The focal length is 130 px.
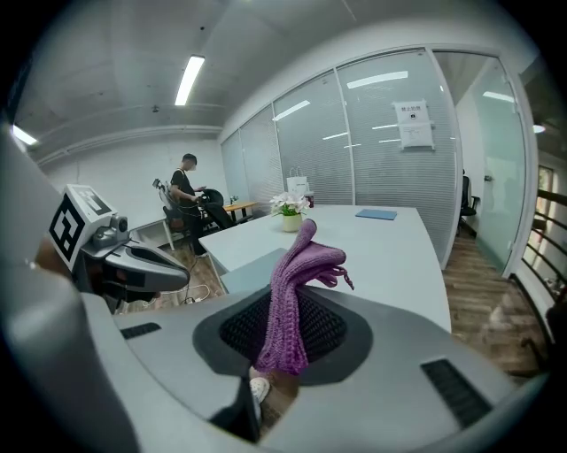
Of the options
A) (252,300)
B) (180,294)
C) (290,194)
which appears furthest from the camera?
(180,294)

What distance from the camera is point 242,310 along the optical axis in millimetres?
68

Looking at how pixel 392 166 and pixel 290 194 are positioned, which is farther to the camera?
pixel 392 166

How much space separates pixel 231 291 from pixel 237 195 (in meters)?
3.32

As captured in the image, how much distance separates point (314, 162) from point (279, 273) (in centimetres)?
183.9

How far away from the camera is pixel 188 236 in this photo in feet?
10.09

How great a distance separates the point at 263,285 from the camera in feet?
0.96

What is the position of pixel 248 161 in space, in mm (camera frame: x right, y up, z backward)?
(-789, 1327, -2643)

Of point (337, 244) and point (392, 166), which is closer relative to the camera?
point (337, 244)

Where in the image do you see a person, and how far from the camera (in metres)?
[188, 196], 1.610 metres

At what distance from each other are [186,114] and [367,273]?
4369 mm

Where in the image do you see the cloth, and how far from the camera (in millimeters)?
[295, 301], 93 millimeters

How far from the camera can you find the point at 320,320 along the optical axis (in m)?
0.07

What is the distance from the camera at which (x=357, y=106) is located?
1.08 m

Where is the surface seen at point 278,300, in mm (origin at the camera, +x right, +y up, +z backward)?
(-5, -57, -92)

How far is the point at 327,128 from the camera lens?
4.612 feet

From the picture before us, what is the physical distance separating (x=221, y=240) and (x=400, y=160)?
1671mm

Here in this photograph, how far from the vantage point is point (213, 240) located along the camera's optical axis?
668mm

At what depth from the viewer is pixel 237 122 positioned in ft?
8.23
